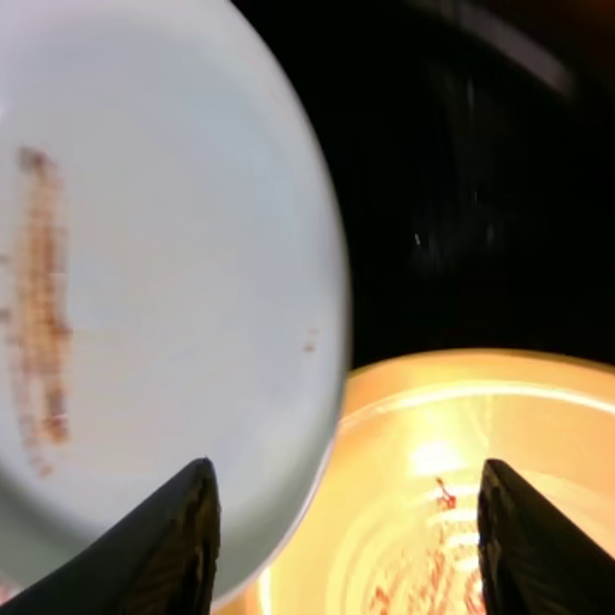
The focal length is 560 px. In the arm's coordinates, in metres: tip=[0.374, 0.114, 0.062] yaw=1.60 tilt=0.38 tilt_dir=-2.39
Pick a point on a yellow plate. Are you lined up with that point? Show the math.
Yellow plate: pixel (603, 479)
Going straight down, the gripper lands at: (391, 412)
Offset right in the image ≈ 0.052 m
Offset up in the image ≈ -0.012 m
Image right, in the arm's axes = (cos(yaw), sin(yaw)) = (cos(1.60), sin(1.60)) = (-0.029, 1.000)
Image up, in the arm's axes = (-sin(yaw), cos(yaw)) = (-1.000, -0.029)
Move = offset right · image right + offset up · image up = 0.052 · (-0.029, 1.000) + (-0.012) · (-1.000, -0.029) = (0.010, 0.052) m
Goal = tip + move = (0.374, 0.114) + (0.010, 0.052) = (0.384, 0.166) m
Distance to move = √(0.010² + 0.052²) = 0.053 m
Lined up (within 0.02 m)? 0.053 ≥ 0.02, so no
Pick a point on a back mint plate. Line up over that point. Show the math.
Back mint plate: pixel (74, 292)
Going straight down, the gripper lands at: (391, 412)
Offset right in the image ≈ -0.099 m
Offset up in the image ≈ 0.027 m
Image right, in the arm's axes = (cos(yaw), sin(yaw)) = (cos(1.60), sin(1.60)) = (-0.029, 1.000)
Image up, in the arm's axes = (-sin(yaw), cos(yaw)) = (-1.000, -0.029)
Move = offset right · image right + offset up · image up = -0.099 · (-0.029, 1.000) + 0.027 · (-1.000, -0.029) = (-0.024, -0.100) m
Goal = tip + move = (0.374, 0.114) + (-0.024, -0.100) = (0.350, 0.014) m
Distance to move = √((-0.024)² + (-0.100)²) = 0.103 m
Lined up already (within 0.02 m)? 0.103 ≥ 0.02, so no
